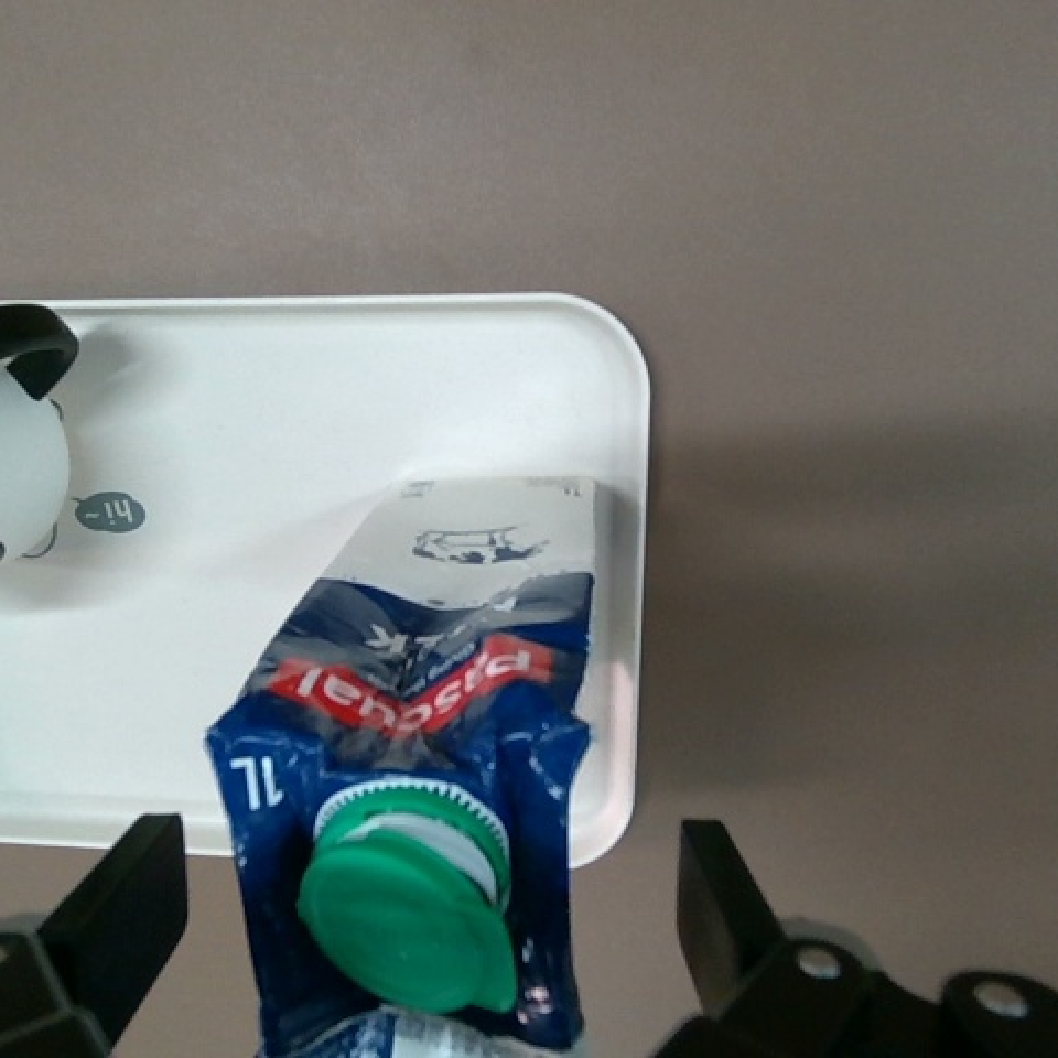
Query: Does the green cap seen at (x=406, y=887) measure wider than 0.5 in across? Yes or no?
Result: yes
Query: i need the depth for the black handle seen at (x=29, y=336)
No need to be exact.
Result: Depth: 10 in.
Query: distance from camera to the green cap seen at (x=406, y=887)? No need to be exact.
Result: Approximately 5 in.
